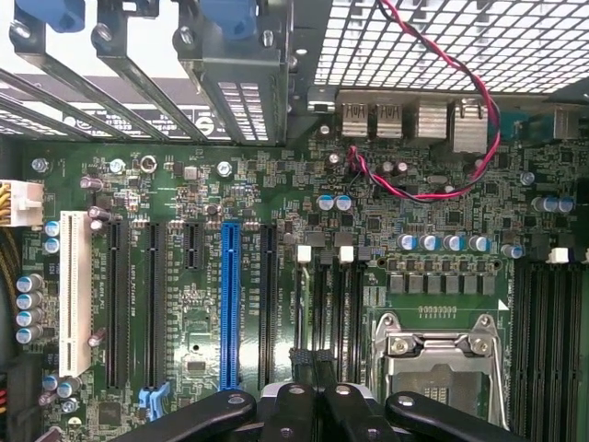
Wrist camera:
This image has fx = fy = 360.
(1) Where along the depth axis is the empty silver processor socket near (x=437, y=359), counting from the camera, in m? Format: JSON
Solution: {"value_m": 0.199}
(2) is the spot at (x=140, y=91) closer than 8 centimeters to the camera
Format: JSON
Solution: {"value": false}
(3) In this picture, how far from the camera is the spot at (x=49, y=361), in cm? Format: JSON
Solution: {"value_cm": 19.7}
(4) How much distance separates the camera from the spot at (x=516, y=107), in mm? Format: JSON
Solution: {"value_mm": 183}
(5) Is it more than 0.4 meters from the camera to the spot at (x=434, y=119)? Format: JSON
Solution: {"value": false}
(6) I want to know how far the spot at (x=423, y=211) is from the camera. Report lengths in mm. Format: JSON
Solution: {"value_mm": 205}
